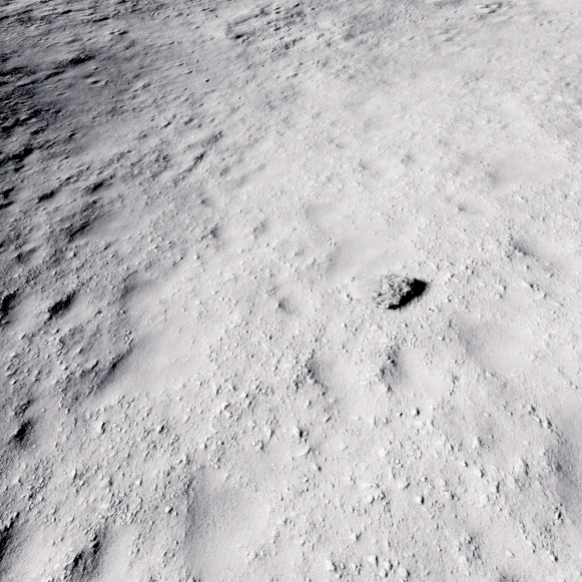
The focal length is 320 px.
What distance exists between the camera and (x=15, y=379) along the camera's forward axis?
16.4 feet

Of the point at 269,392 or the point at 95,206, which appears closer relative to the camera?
the point at 269,392

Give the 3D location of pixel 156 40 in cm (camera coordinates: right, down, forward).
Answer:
(-714, -1332, 1665)

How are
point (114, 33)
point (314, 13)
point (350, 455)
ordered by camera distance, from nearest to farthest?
point (350, 455) → point (114, 33) → point (314, 13)

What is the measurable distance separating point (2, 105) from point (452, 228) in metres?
15.5

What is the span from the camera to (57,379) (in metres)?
5.00

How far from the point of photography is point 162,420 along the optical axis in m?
4.44

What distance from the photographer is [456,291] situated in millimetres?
5191

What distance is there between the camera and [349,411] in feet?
13.9

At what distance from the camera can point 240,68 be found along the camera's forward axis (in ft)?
47.0

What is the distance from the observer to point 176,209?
795cm

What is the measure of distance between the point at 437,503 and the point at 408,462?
0.45m

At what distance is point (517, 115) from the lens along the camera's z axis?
27.5 ft

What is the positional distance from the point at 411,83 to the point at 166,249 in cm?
1023

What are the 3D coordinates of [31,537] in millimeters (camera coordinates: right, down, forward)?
(-2954, 2800, 3694)

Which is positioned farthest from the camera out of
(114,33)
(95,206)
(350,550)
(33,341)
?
(114,33)

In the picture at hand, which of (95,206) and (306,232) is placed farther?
(95,206)

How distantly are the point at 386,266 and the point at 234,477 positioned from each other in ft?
13.3

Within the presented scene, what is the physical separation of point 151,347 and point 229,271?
2.00 metres

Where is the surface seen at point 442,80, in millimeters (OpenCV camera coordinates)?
(5118, -7132, 10722)

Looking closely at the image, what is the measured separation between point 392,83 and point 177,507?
13.5m

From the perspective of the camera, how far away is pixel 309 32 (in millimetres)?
17091

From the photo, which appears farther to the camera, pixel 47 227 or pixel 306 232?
pixel 47 227
